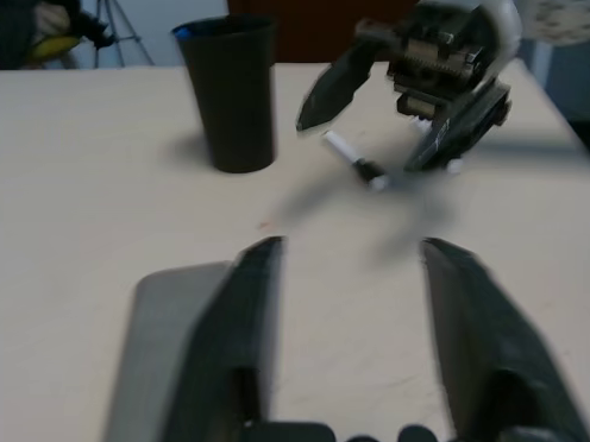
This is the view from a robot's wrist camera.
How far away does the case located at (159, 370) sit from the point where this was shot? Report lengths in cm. The case located at (159, 370) sits about 20.0 cm away.
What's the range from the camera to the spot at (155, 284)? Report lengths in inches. Its depth is about 9.6 in.
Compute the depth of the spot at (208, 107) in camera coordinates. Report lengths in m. Somewhere near 0.366 m.
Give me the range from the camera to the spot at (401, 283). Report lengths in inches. Approximately 10.5 in.
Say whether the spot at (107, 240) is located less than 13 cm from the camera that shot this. no
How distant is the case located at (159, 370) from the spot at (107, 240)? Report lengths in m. Roughly 0.157 m.
